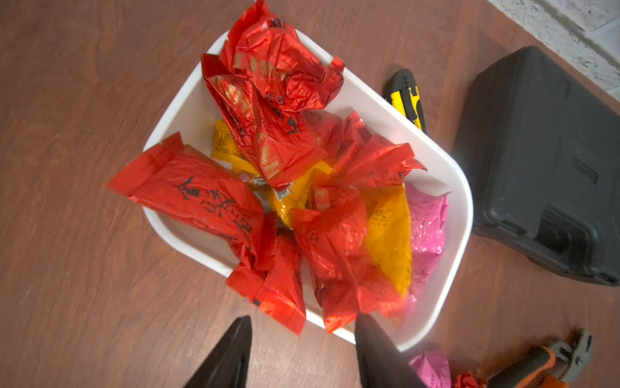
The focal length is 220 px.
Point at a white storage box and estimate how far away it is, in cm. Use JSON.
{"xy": [190, 116], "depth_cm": 15.1}
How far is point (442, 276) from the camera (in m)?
0.19
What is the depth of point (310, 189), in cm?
16.9
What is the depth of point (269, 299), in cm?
13.1
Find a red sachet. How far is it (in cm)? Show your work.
Location: (265, 54)
Endpoints: (260, 92), (299, 41)
Size in pixels = √((299 - 260)² + (92 - 41)²) = 64 px
Real size ≈ 4.1 cm
Distance = focal length × real size / size in pixels = 220 × 4.1 / 64 = 14.1 cm
